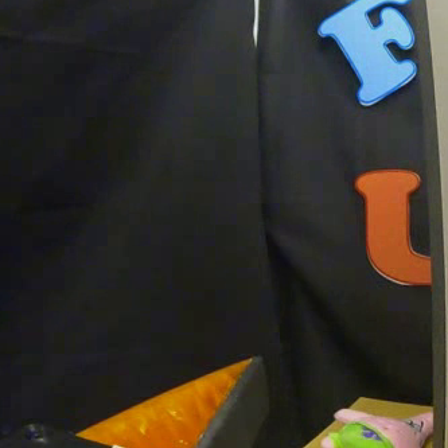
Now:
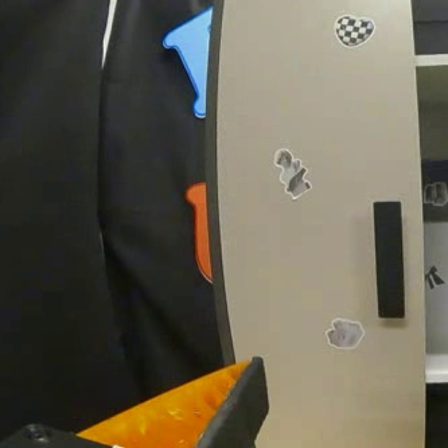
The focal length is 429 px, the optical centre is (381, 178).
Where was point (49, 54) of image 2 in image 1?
[198, 46]
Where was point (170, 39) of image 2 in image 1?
[325, 28]
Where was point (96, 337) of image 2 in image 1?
[254, 332]
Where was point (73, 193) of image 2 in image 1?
[234, 186]
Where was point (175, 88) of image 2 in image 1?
[336, 77]
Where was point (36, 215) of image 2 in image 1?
[195, 210]
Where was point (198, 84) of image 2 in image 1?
[367, 71]
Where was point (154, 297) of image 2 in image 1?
[317, 291]
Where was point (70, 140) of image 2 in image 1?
[229, 133]
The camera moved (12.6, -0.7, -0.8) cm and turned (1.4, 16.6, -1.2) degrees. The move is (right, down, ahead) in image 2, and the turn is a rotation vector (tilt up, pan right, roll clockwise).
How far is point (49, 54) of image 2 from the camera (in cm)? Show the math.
Match in image 1: (198, 46)
Lens distortion: too large to triangulate
Depth by eye ≈ 74.3 cm
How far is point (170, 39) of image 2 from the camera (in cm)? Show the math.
Match in image 1: (325, 28)
Lens distortion: too large to triangulate
Depth by eye ≈ 99.4 cm
